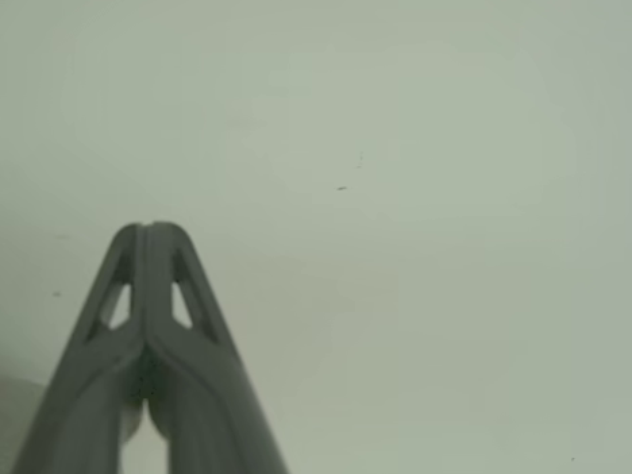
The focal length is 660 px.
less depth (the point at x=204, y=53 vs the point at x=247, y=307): The point at x=204, y=53.
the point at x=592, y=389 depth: 91.7 cm.
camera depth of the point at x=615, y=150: 70.6 cm.
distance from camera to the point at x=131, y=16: 55.9 cm.
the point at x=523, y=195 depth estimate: 73.8 cm.
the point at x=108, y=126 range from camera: 62.3 cm.
